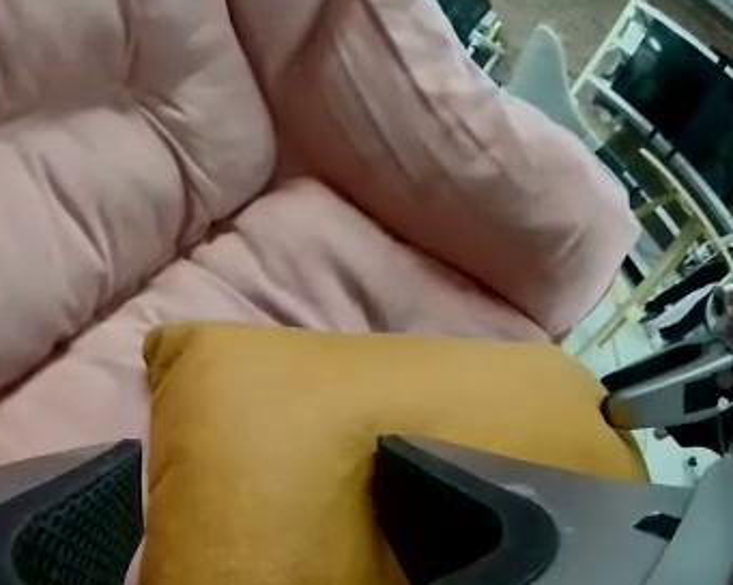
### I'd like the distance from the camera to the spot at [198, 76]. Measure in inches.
around 8.2 inches

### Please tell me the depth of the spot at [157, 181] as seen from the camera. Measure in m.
around 0.196 metres

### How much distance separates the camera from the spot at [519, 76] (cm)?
around 349.0 centimetres

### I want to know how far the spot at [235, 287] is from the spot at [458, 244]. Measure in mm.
around 208 millimetres

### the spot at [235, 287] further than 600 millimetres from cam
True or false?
false

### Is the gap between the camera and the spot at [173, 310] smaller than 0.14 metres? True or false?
false

